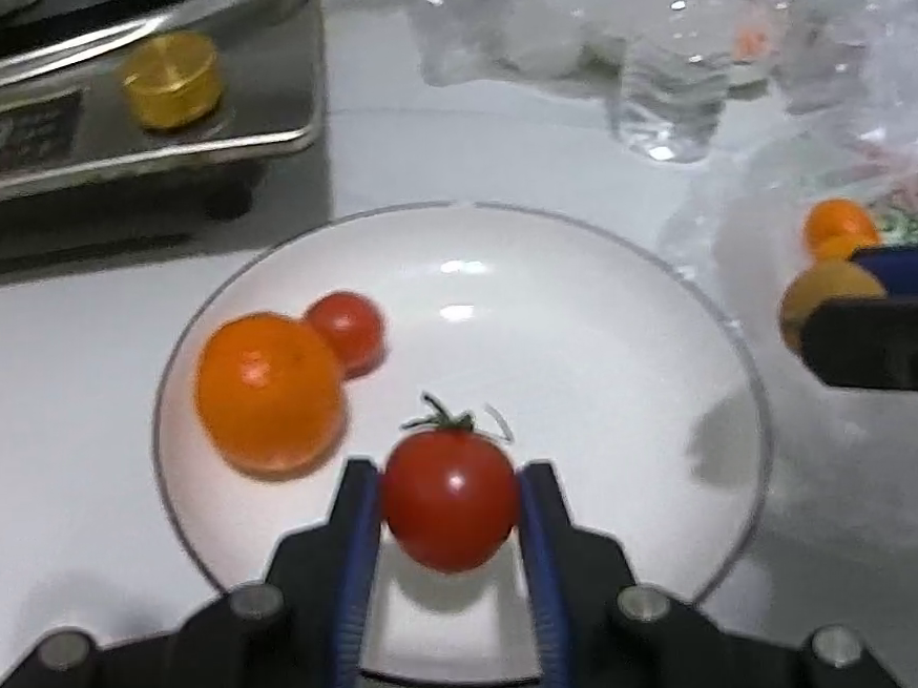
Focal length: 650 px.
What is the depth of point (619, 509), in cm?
17.7
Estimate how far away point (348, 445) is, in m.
0.19
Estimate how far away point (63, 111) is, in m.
0.23
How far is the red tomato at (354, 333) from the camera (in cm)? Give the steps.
Actual size ≈ 2.8 cm
Edges: (327, 295), (377, 364)
Size in pixels = √((377 - 327)² + (364 - 295)²) = 85 px
Distance = focal length × actual size / size in pixels = 650 × 2.8 / 85 = 21.4 cm
